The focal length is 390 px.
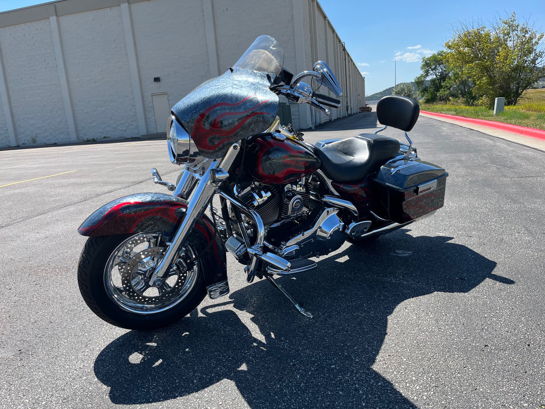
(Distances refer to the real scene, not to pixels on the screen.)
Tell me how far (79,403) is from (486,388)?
83.5 inches

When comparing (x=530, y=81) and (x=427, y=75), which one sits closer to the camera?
(x=530, y=81)

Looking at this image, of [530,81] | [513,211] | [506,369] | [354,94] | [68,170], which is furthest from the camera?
[354,94]

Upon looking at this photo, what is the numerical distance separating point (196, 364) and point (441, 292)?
6.35ft

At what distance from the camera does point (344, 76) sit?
4472cm

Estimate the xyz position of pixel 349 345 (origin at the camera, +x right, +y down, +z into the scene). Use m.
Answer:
(0.48, 0.88, 2.46)

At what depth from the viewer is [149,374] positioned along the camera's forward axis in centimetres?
228

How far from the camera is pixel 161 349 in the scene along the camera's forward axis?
8.25 feet

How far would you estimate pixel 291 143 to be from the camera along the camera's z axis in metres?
2.77

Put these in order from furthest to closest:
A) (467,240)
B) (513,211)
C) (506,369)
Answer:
(513,211) → (467,240) → (506,369)

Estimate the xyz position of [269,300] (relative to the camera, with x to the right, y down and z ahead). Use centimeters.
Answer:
(-2, 75, 309)

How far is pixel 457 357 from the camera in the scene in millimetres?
2291

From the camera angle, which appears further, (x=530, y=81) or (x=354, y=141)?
(x=530, y=81)

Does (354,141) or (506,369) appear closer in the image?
(506,369)

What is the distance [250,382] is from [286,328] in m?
0.57

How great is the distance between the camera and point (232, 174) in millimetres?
2662

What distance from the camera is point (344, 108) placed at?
136ft

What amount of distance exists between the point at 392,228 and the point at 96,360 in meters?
2.61

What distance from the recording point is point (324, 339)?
2539 mm

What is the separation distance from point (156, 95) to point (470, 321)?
80.7 ft

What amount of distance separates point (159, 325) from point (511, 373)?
213 cm

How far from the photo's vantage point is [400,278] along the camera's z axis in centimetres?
334

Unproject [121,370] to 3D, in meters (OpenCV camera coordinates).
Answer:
(-0.90, 0.98, 2.32)
